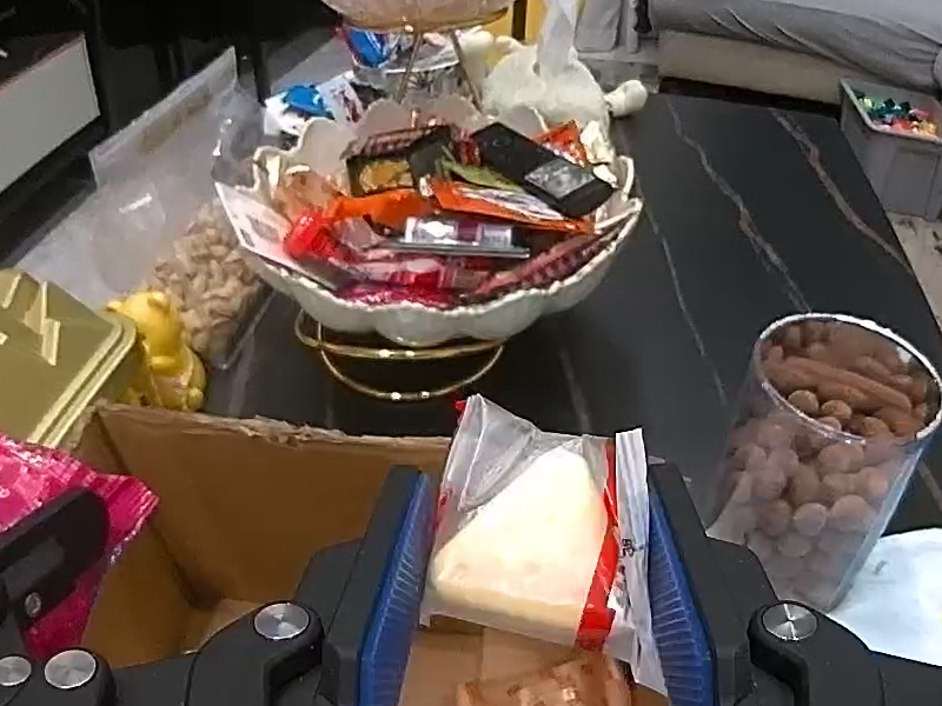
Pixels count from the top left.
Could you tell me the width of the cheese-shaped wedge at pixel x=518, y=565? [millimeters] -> I'd estimate 23 millimeters.
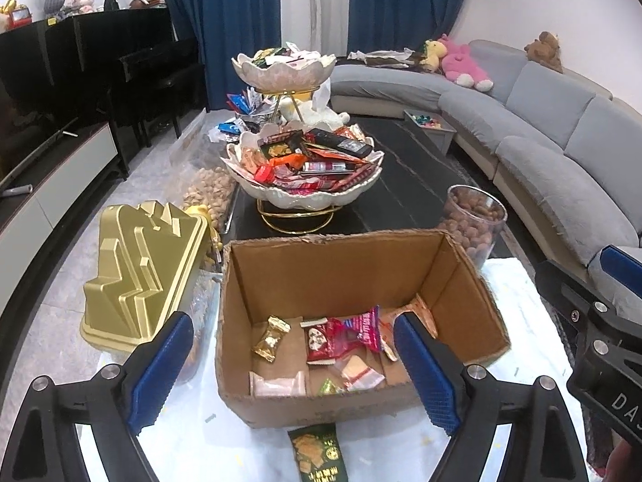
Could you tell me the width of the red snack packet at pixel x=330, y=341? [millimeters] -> I'd estimate 59 millimeters.
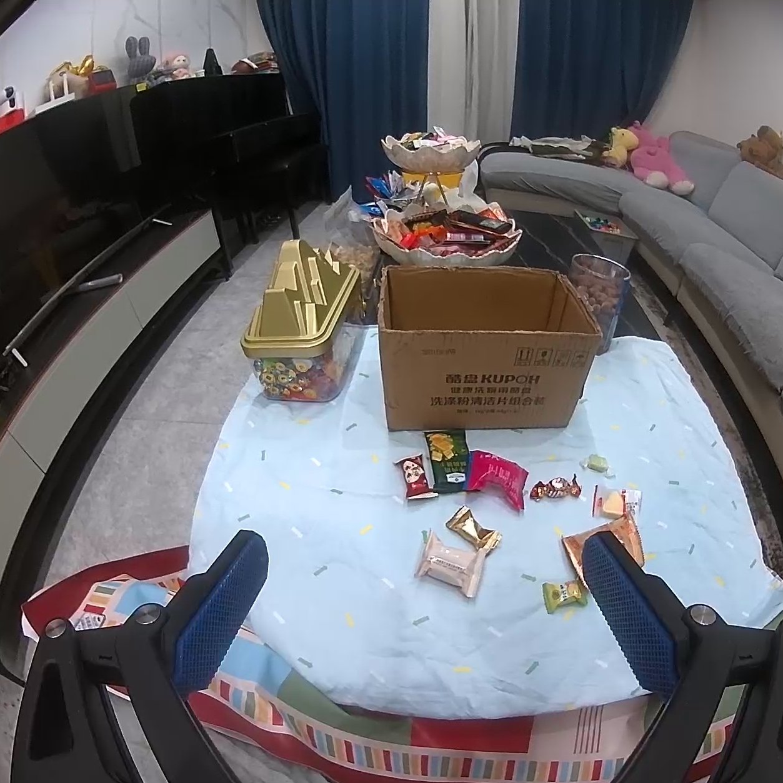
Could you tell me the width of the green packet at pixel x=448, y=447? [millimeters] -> I'd estimate 46 millimeters.
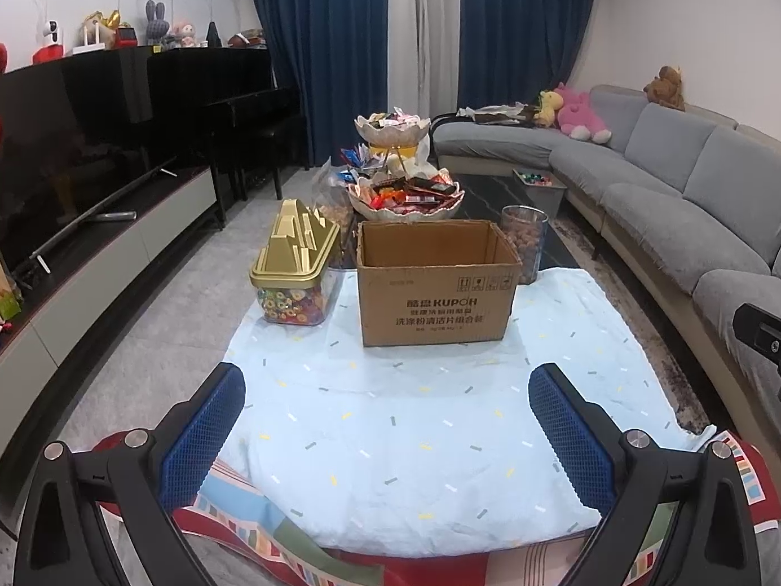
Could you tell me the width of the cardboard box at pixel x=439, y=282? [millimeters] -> I'd estimate 229 millimeters.
